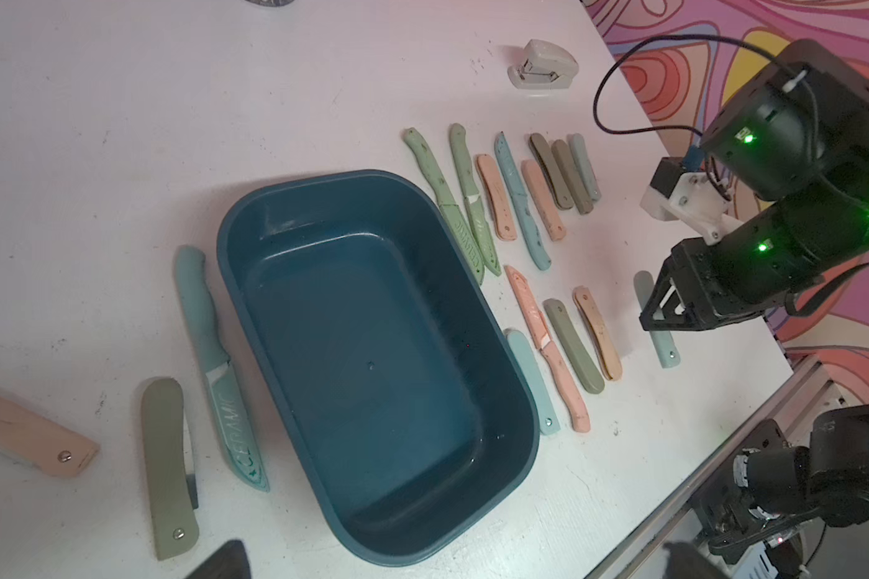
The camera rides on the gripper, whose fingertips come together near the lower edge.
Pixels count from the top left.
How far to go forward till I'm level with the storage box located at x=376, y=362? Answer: 21.9 cm
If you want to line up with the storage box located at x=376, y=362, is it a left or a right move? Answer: left
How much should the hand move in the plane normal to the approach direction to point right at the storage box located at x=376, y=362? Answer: left by 5.8 cm; down by 8.2 cm
